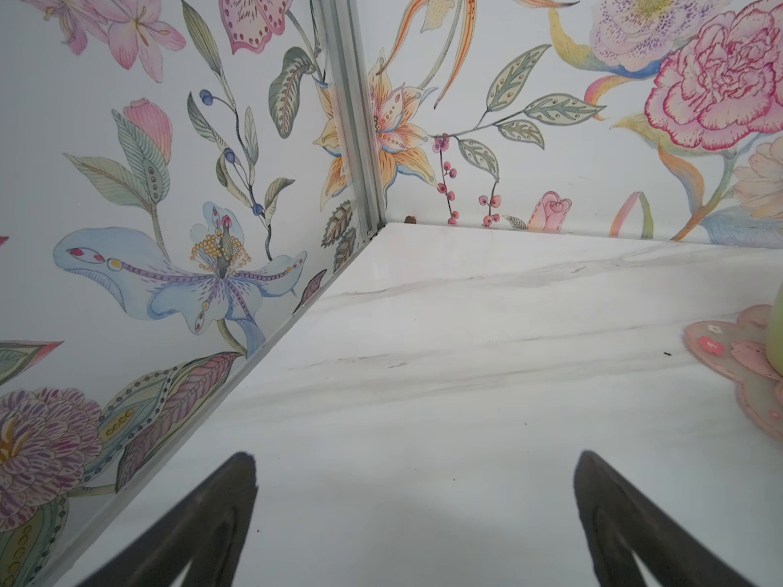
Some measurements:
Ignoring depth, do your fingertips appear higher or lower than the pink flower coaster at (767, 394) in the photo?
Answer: The fingertips are lower in the photo.
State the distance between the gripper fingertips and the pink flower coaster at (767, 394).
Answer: The pink flower coaster at (767, 394) lies roughly 271 millimetres from the fingertips.
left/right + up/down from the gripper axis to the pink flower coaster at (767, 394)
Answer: To line the gripper up with the pink flower coaster at (767, 394) in its own frame, it should move 239 millimetres right and 73 millimetres down.
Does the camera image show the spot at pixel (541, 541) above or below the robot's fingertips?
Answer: In the camera image, the spot at pixel (541, 541) is below the robot's fingertips.
